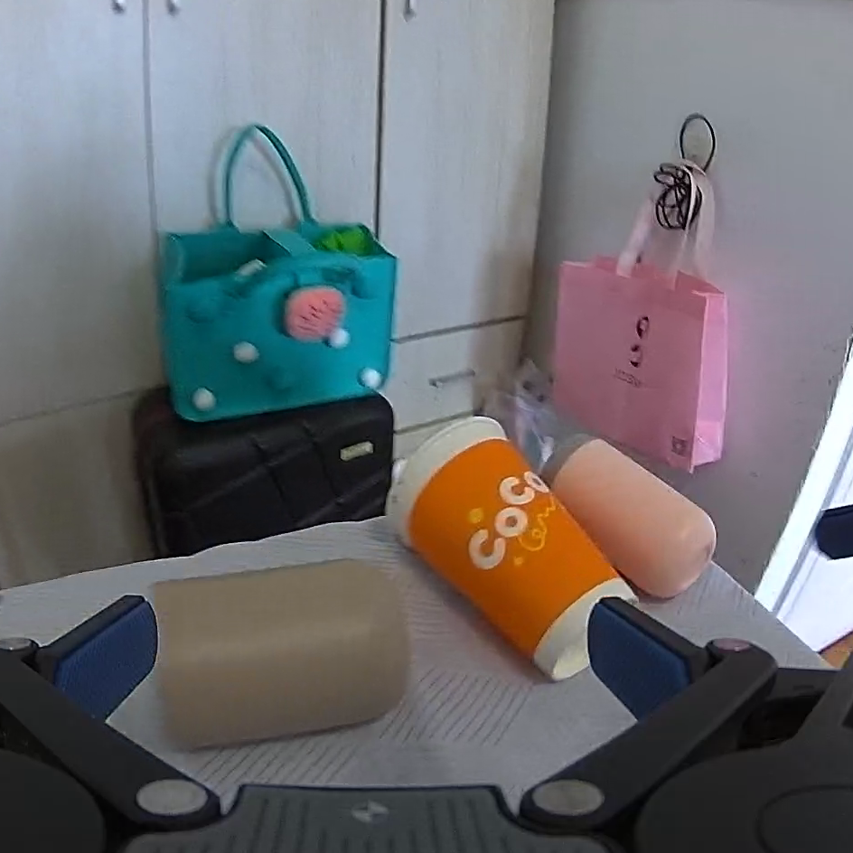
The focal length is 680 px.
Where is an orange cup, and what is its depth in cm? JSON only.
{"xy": [464, 501], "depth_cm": 35.4}
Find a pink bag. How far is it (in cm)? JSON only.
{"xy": [640, 350], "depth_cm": 94.7}
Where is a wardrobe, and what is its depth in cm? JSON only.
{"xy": [78, 48], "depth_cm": 69.7}
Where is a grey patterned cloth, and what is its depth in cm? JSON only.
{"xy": [480, 717], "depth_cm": 31.1}
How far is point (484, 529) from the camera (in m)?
0.34
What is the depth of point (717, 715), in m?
0.07
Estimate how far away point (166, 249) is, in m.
0.85
